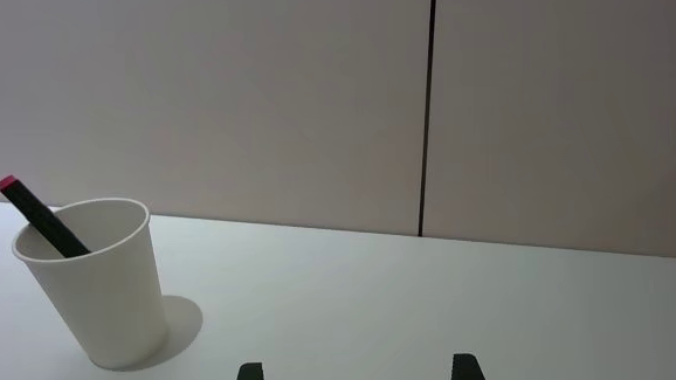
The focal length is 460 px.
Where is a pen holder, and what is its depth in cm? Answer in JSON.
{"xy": [104, 292], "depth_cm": 31.6}
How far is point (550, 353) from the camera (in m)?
0.369
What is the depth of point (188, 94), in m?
0.473
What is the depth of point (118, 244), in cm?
30.5
